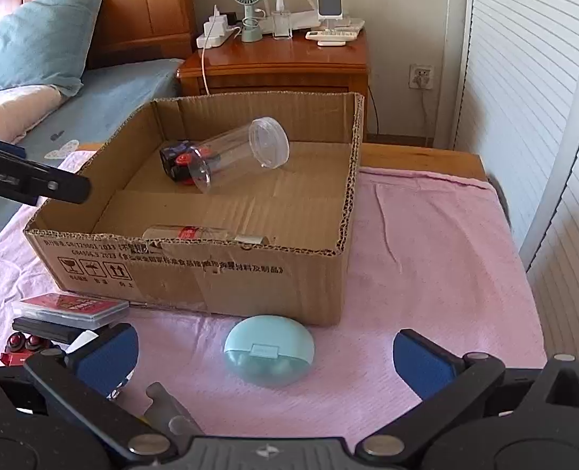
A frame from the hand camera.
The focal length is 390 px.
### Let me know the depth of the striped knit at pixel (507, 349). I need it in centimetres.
I don't see any striped knit in this image.

### What is the true 3D distance from pixel (256, 208) to pixel (396, 205) in centimetres?
Estimated: 13.6 centimetres.

### Give a pixel on a pale blue case, and its distance along the optical axis in centimetres.
(270, 350), 24.7 centimetres

### i need the depth for the pink cloth at pixel (419, 256)
I need it in centimetres.
I'd estimate 32.6 centimetres.

